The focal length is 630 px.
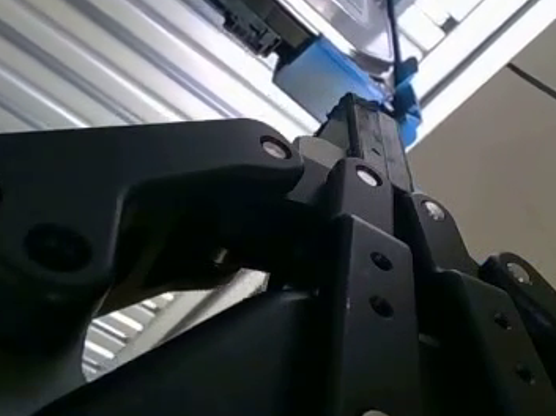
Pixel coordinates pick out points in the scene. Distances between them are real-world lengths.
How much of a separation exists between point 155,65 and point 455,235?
0.257 meters

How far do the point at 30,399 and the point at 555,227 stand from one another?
4.838 ft

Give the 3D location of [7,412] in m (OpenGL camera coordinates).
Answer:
(-0.027, -0.021, -0.068)

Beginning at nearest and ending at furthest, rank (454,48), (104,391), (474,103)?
1. (104,391)
2. (454,48)
3. (474,103)

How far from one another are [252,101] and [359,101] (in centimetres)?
20.1

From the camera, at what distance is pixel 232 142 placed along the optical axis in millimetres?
106

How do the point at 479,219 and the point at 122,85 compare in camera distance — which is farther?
the point at 479,219

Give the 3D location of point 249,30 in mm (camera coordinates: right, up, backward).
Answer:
(-8, 48, -167)

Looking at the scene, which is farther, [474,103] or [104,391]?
[474,103]

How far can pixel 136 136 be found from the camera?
0.097 meters

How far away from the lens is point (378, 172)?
0.406 ft

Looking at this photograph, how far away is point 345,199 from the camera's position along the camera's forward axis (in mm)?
108

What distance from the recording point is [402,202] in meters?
0.125

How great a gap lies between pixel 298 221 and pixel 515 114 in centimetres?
122.6

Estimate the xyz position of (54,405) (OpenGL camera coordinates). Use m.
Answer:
(-0.022, -0.020, -0.066)

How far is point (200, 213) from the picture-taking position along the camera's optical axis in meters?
0.102

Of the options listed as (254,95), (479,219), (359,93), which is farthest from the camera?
(479,219)

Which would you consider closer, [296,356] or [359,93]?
[296,356]

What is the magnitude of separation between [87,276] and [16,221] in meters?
0.010

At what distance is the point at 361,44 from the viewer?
179mm

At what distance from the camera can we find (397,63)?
7.46 inches

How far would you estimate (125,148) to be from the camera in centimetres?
9.3
